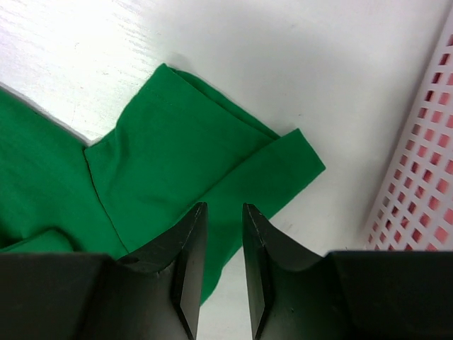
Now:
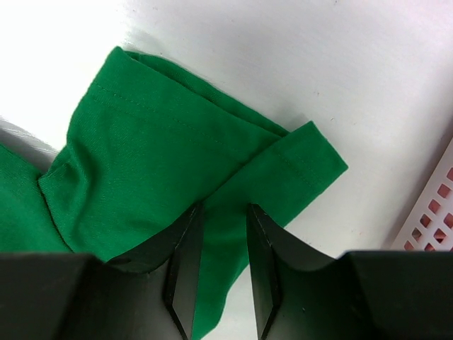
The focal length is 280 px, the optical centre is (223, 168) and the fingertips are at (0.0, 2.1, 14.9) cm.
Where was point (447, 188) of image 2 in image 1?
[393, 186]
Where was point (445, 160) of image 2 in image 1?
[393, 163]
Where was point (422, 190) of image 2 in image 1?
[380, 187]
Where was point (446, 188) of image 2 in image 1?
[393, 186]
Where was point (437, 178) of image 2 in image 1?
[388, 178]
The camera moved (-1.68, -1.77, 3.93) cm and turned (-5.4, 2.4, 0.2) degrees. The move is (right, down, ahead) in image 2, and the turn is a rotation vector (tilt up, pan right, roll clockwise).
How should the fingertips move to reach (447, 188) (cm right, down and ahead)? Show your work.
Match in image 1: (393, 186)
Lens distortion: small
Corrected for the turn = (393, 186) rotated by (5.4, -2.4, -0.2) degrees = (377, 159)
Shift in x = 377 - 447 = -70 px
Pixels from centre = 377 - 223 = 154 px
Depth = (focal length * move right - pixels from centre * move ahead) / shift = (280 * (-1.68) - 154 * 3.93) / (-70) = (-470.4 - 605.22) / (-70) = -1075.62 / (-70) = 15.4 cm
Right of the camera: about 12.5 cm
Down from the camera: about 1.1 cm
Offset = (right, down, depth) - fingertips = (12.5, 1.1, 15.4) - (0.0, 2.1, 14.9) = (12.5, -1.0, 0.5) cm
Between the fingers? no
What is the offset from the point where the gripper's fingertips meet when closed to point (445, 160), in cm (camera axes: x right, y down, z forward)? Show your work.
Match in image 1: (393, 163)
Lens distortion: small
Corrected for the turn = (393, 163) rotated by (5.4, -2.4, -0.2) degrees = (378, 136)
Shift in x = 378 - 445 = -67 px
Pixels from centre = 378 - 223 = 155 px
Depth = (focal length * move right - pixels from centre * move ahead) / shift = (280 * (-1.68) - 155 * 3.93) / (-67) = (-470.4 - 609.15) / (-67) = -1079.55 / (-67) = 16.1 cm
Right of the camera: about 13.0 cm
Down from the camera: about -0.5 cm
Offset = (right, down, depth) - fingertips = (13.0, -0.5, 16.1) - (0.0, 2.1, 14.9) = (13.0, -2.6, 1.2) cm
Between the fingers? no
